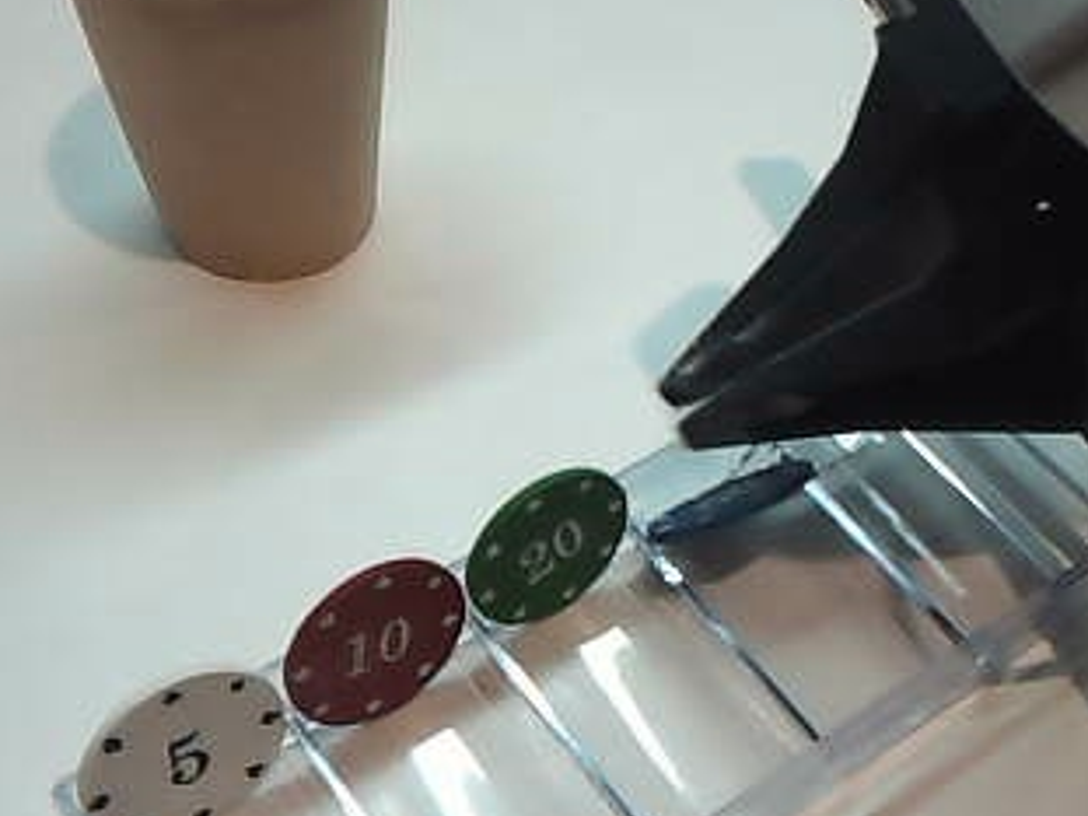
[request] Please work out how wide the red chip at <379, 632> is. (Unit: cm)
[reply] ~3.8 centimeters
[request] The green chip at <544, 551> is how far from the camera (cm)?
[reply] ~31.8 centimeters
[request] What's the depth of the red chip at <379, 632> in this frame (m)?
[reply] ~0.300 meters
